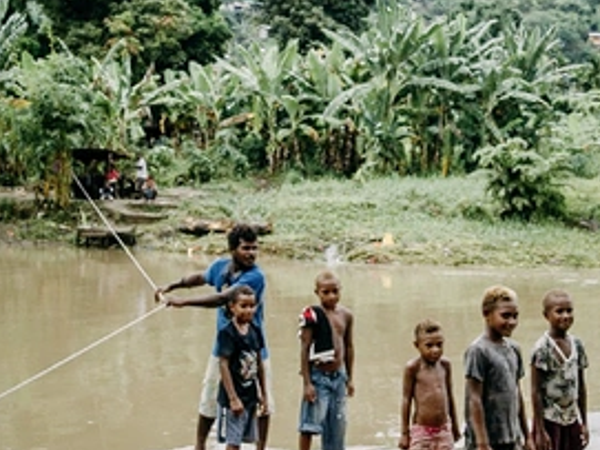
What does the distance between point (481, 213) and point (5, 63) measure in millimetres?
12750

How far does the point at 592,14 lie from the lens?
7519 cm

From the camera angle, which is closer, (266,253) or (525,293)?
(525,293)

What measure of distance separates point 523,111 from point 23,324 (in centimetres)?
1517

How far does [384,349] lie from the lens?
1061cm

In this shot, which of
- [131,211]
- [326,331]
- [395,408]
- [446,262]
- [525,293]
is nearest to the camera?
[326,331]

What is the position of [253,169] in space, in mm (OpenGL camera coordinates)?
(-1157, 1432, -27457)

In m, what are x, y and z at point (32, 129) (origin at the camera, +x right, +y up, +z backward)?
(-5.40, 1.94, -22.22)

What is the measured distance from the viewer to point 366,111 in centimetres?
2476

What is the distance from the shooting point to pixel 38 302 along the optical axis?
47.0 ft

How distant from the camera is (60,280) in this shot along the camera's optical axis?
1687 cm

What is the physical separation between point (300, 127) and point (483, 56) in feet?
16.4

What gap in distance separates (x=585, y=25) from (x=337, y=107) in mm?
48913

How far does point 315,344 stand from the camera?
5.74 m

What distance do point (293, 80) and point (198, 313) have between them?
44.2 feet

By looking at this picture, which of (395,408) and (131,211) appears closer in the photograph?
(395,408)

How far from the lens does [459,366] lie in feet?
31.3

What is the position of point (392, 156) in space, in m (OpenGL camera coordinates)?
(2.29, 1.68, -25.44)

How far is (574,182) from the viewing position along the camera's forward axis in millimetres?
23941

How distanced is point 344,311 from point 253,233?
707 mm

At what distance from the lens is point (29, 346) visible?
10920 mm

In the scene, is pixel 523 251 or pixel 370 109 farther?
pixel 370 109

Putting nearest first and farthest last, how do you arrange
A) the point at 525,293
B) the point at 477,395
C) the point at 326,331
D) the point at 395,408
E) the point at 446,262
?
the point at 477,395
the point at 326,331
the point at 395,408
the point at 525,293
the point at 446,262
